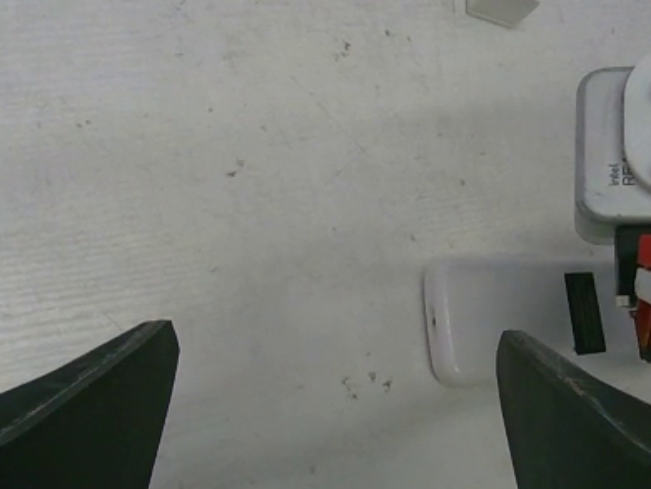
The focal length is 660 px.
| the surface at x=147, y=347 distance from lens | 132 millimeters |
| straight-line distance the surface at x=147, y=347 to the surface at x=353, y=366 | 147 millimeters |
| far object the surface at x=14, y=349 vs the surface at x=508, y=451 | The surface at x=508, y=451 |
